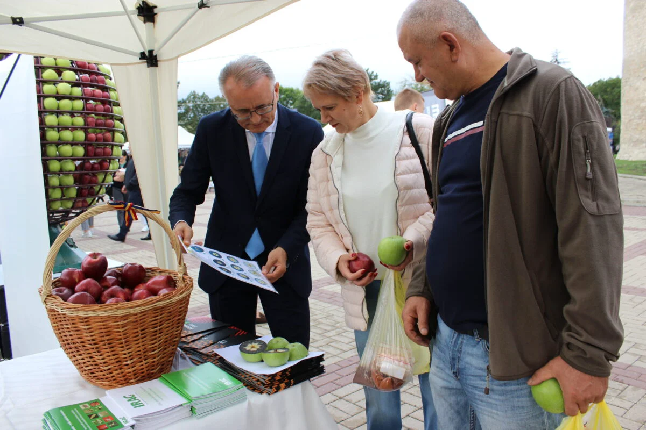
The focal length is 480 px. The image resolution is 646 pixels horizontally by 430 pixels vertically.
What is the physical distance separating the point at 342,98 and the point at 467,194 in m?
0.81

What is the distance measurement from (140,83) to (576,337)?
9.45 feet

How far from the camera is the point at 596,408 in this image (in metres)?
1.16

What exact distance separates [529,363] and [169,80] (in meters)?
2.73

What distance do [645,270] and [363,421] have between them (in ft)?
15.8

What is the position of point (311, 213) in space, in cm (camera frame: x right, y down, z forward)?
(-5, -1, 214)

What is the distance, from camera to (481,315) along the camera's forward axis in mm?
1279

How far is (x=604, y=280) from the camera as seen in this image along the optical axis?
40.6 inches

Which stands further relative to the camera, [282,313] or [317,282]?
[317,282]

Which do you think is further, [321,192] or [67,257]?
[67,257]

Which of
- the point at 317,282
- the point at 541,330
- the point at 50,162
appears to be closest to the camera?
the point at 541,330

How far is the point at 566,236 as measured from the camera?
1074 mm

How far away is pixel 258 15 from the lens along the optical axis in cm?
267

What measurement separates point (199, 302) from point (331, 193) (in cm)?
438

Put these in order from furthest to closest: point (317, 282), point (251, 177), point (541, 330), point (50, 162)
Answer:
point (317, 282)
point (50, 162)
point (251, 177)
point (541, 330)

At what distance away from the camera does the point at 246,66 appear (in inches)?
83.6

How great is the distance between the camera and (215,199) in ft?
8.12

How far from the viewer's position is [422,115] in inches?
80.0

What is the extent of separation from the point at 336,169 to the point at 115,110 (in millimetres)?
1746

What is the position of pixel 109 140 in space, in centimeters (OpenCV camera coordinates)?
(-130, -45, 294)

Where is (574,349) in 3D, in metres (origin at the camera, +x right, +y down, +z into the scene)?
(0.55, 0.29, 1.06)

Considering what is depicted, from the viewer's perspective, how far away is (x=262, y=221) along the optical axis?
2.31 metres

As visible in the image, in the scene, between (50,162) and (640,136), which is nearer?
(50,162)
